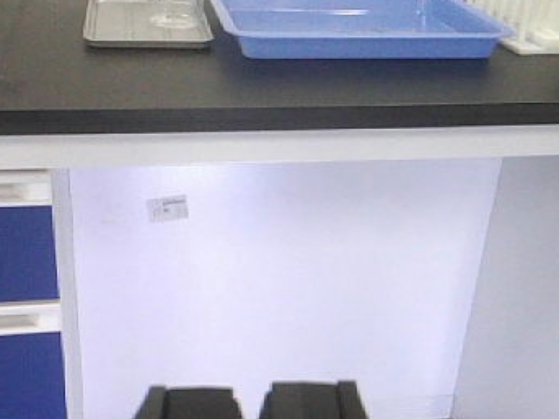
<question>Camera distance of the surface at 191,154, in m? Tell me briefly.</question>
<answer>0.76 metres, roughly.</answer>
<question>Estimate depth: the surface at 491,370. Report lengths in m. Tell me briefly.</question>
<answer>Close to 1.32 metres.</answer>
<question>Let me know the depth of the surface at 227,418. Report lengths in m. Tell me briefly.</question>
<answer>Close to 0.11 metres.</answer>
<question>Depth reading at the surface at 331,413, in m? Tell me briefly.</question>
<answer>Estimated at 0.11 metres.</answer>
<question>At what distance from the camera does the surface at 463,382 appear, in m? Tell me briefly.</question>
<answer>Somewhere near 1.42 metres.</answer>
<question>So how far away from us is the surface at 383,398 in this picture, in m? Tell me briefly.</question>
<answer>The depth is 1.43 metres.</answer>
